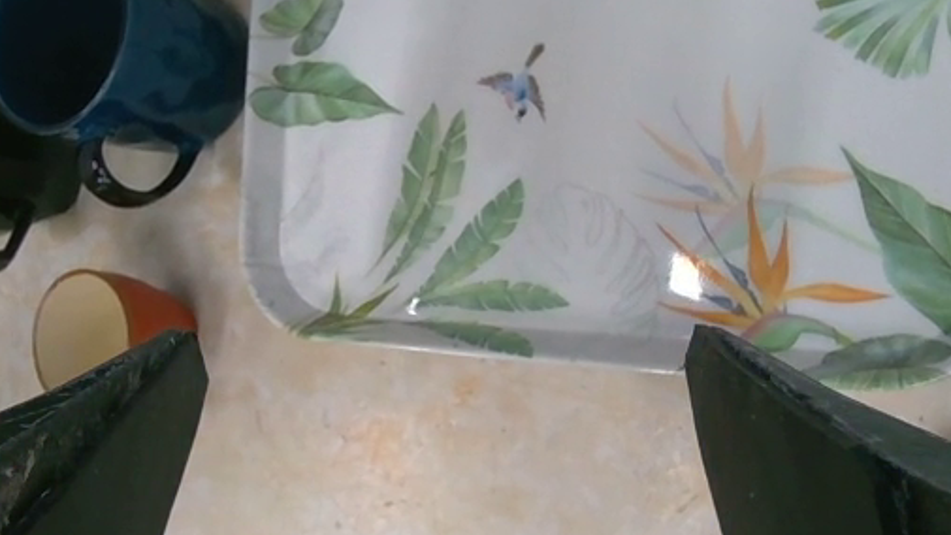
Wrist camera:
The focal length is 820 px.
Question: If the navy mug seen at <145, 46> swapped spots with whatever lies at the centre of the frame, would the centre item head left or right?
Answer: left

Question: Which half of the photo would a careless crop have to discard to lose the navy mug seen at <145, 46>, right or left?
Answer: left

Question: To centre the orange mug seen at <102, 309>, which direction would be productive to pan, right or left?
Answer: left

